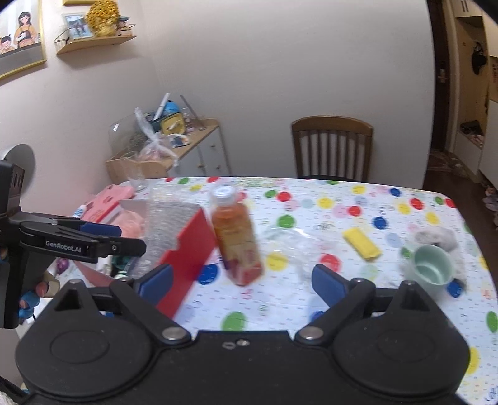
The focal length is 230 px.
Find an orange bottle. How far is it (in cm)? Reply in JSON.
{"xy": [232, 225], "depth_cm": 34.3}
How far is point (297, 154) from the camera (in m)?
1.28
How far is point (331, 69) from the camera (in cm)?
96.3
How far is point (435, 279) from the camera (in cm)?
29.7
